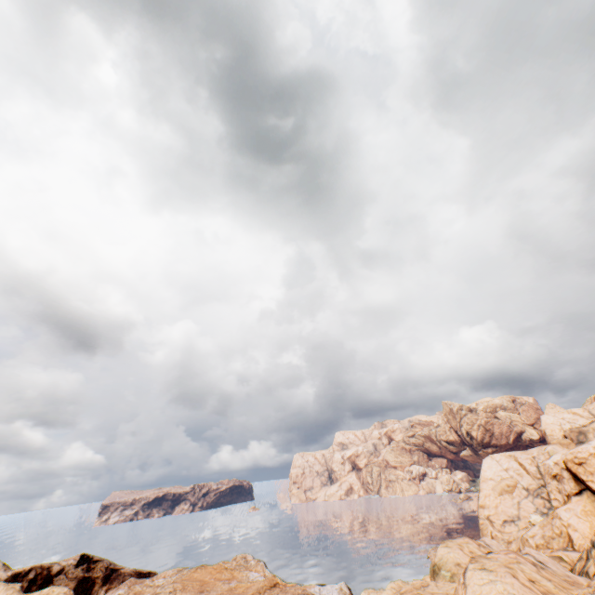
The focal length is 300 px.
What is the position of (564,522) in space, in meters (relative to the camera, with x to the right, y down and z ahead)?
(52.11, 43.77, 58.00)

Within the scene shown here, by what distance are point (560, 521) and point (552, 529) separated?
2269 mm

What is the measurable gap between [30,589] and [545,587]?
83598mm

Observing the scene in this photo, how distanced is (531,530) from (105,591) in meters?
91.1

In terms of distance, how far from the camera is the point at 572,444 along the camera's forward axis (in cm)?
7131

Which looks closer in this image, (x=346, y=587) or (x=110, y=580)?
(x=346, y=587)

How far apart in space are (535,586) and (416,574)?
5154 cm

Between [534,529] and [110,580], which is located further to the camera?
[110,580]

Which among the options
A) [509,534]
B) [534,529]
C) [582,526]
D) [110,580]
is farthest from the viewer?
[509,534]

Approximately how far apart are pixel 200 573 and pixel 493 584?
33689 millimetres

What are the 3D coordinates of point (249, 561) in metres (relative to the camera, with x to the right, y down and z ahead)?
(-9.10, 50.11, 56.56)

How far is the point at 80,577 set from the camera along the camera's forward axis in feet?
204

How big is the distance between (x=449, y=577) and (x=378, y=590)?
13806mm

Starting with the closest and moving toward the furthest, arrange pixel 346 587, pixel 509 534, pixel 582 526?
pixel 346 587, pixel 582 526, pixel 509 534

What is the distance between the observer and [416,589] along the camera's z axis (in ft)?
121

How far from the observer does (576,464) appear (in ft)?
202

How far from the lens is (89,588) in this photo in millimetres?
62469

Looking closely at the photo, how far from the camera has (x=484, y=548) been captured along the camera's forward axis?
154 feet

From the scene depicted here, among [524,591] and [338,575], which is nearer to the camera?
[524,591]

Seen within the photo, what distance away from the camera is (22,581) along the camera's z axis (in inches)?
2200

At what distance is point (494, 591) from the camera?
24.2 meters

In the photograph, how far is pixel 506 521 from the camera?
2911 inches

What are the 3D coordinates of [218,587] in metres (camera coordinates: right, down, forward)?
(-9.27, 34.16, 35.09)
